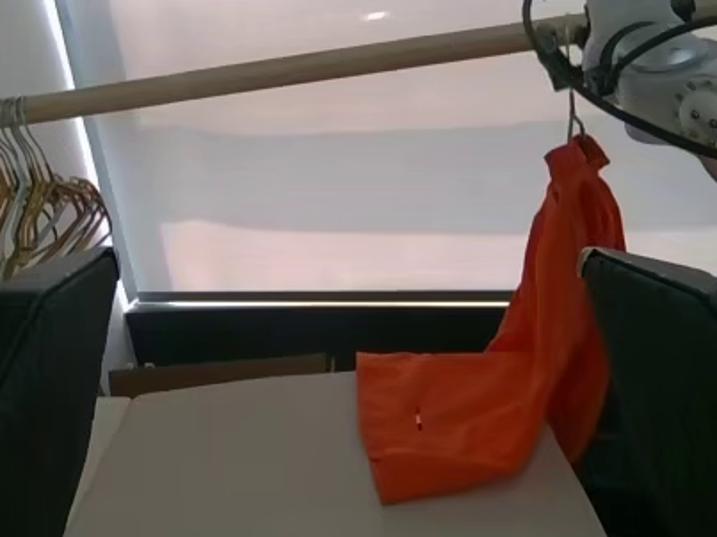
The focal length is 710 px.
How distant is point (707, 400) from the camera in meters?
0.08

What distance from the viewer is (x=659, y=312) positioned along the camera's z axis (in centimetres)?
9.1

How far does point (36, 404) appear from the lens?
7.1cm

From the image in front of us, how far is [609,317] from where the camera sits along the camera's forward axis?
0.345 ft

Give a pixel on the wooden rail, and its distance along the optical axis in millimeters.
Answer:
(337, 68), 679 millimeters

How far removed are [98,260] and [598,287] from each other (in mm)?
74

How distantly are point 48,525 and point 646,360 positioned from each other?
76mm

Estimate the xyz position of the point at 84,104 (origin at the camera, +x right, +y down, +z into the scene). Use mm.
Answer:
(-275, -166, 671)

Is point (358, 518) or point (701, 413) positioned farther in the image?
point (358, 518)

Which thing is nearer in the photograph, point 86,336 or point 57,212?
point 86,336

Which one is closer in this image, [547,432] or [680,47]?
[680,47]

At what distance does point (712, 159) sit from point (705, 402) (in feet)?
1.19

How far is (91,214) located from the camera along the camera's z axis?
0.82 m

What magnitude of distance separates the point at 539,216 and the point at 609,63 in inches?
9.87

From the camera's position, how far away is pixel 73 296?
83mm

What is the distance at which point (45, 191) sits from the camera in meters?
0.72

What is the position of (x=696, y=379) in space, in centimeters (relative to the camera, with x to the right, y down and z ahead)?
(3.8, 1.2, 8.3)

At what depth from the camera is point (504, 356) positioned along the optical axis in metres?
0.70
